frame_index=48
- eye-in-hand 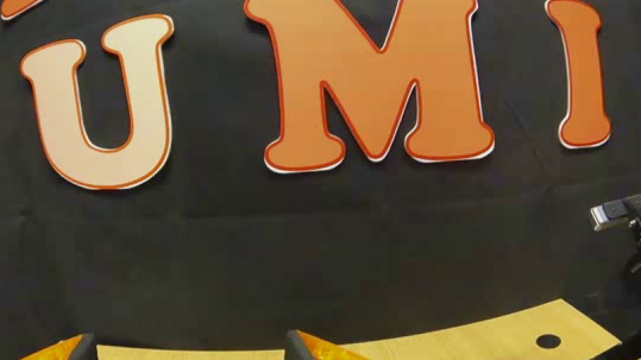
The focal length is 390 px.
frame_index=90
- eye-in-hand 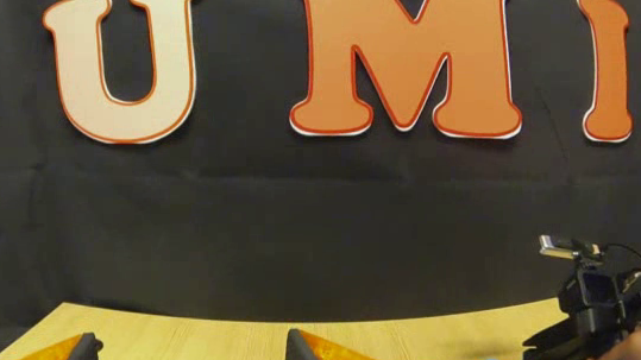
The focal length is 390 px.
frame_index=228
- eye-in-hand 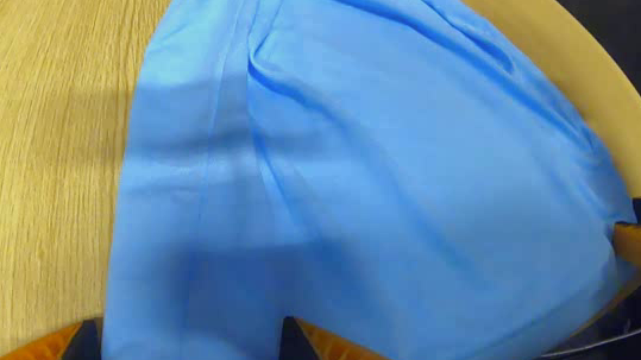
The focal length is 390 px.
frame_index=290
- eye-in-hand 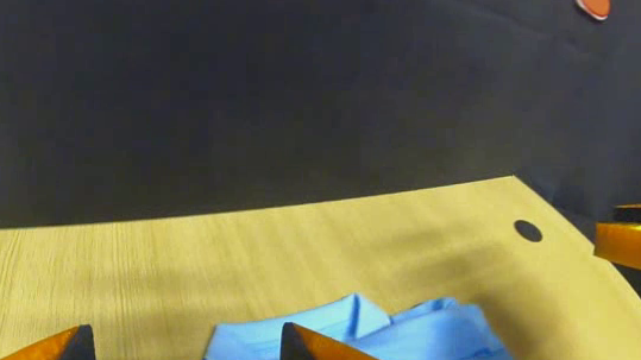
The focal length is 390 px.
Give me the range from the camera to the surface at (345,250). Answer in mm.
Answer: 428 millimetres.
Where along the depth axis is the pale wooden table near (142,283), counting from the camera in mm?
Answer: 319 millimetres.
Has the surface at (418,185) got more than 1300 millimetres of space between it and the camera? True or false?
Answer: False.
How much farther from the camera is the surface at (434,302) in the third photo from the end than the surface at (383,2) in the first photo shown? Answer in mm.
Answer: 115 millimetres.
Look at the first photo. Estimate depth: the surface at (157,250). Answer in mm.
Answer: 590 millimetres.
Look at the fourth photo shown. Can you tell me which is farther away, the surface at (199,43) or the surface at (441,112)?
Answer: The surface at (441,112).
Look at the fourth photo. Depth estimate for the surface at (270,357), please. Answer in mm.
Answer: 286 millimetres.
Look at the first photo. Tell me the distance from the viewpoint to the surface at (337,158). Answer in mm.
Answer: 581 millimetres.
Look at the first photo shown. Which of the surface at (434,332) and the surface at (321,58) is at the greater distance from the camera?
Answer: The surface at (434,332).
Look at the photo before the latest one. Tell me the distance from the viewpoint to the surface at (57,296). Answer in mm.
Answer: 126 millimetres.
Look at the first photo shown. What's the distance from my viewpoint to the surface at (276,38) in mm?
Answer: 537 millimetres.
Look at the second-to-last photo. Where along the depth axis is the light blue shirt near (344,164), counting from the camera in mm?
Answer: 196 millimetres.
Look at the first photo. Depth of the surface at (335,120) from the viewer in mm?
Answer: 571 millimetres.
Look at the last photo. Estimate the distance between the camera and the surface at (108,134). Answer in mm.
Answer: 284 millimetres.
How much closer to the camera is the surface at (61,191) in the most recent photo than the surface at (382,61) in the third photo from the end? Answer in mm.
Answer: 240 millimetres.
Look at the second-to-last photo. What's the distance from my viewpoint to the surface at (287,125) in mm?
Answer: 199 millimetres.
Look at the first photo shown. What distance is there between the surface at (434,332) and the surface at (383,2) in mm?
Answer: 661 millimetres.
